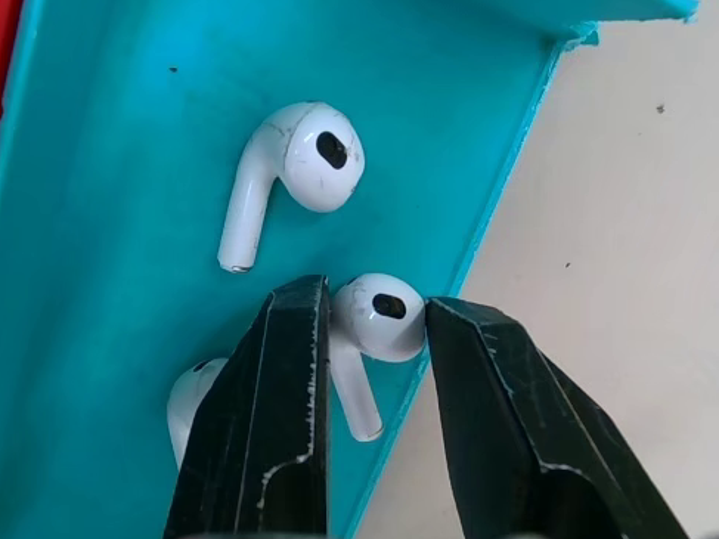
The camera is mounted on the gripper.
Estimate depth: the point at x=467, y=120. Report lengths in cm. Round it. 10 cm
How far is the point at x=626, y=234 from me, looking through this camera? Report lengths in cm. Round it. 11 cm
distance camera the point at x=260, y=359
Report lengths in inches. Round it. 3 in
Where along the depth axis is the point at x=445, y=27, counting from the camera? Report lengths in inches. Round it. 4 in
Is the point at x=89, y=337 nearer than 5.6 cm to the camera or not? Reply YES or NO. NO
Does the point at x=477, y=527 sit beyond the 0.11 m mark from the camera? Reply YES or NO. NO
